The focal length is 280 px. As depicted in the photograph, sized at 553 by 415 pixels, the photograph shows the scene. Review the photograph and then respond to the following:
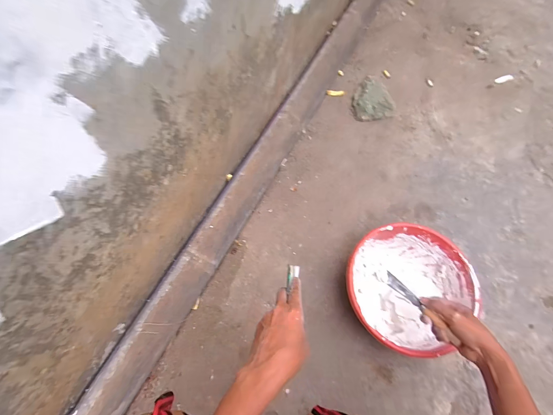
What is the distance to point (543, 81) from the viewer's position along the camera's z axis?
97.2 centimetres

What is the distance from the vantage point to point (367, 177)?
30.35 inches

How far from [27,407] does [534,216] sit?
1119mm

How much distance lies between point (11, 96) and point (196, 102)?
24.2cm

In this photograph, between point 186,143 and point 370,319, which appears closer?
point 186,143

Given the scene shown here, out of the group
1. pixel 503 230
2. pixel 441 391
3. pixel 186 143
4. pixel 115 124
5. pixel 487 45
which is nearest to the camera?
pixel 115 124

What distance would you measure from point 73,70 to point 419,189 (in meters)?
0.78

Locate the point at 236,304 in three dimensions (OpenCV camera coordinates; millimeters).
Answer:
(-94, 224, 641)

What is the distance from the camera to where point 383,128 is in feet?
2.75

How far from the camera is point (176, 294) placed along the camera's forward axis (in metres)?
0.57

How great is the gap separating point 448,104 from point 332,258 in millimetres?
615

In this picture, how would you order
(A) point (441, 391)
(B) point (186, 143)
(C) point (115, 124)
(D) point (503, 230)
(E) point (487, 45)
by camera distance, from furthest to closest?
(E) point (487, 45) → (D) point (503, 230) → (A) point (441, 391) → (B) point (186, 143) → (C) point (115, 124)

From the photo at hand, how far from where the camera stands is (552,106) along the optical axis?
89.8 centimetres

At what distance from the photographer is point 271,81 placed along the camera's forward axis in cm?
64.3

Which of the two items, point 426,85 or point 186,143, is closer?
point 186,143

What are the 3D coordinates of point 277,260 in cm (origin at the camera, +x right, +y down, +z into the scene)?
(0.2, 12.9, 67.6)

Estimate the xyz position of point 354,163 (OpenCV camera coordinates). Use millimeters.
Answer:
(214, -120, 787)

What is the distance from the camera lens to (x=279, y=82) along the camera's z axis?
0.70 metres

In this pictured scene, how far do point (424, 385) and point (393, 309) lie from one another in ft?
0.54

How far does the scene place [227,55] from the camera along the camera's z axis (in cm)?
43.6

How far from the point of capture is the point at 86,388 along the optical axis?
506 mm

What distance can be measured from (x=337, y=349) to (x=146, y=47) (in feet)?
2.08

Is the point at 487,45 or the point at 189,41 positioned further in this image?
the point at 487,45
